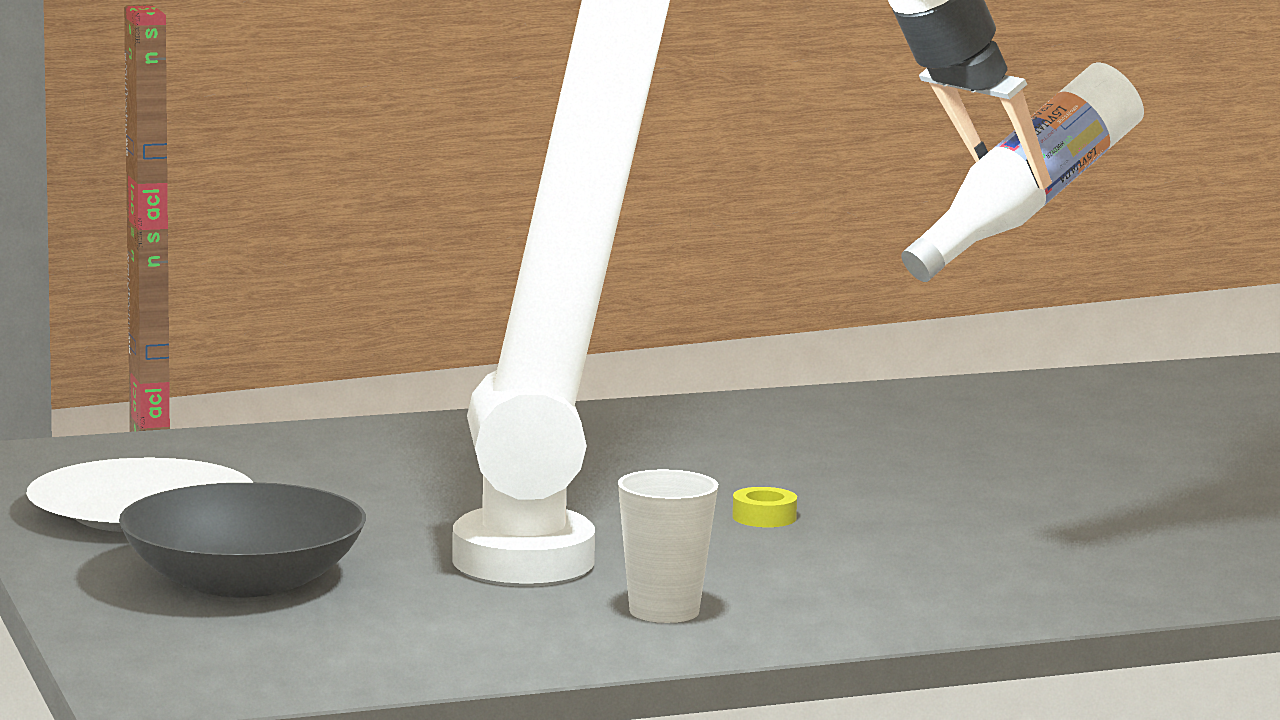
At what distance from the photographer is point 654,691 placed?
237.2 centimetres

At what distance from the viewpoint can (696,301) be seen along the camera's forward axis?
6.953 m

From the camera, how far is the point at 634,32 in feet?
8.156

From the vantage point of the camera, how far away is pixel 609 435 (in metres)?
2.989

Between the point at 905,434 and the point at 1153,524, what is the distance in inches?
12.64

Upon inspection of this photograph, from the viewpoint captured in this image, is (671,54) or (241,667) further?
(671,54)

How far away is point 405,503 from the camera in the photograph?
276.9 centimetres

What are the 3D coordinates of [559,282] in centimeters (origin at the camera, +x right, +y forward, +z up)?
(-6.2, 252.7, 5.9)

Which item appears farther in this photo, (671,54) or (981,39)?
(671,54)

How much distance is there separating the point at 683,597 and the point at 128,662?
41.8 centimetres

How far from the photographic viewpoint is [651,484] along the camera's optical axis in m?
2.523

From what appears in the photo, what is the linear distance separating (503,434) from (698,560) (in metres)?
0.184

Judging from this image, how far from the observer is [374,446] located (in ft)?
9.626

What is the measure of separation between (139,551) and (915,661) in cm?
59.2

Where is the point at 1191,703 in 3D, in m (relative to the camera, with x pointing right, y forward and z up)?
(0.823, 4.927, -0.513)

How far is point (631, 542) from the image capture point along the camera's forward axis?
248.1 centimetres

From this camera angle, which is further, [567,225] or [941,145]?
[941,145]
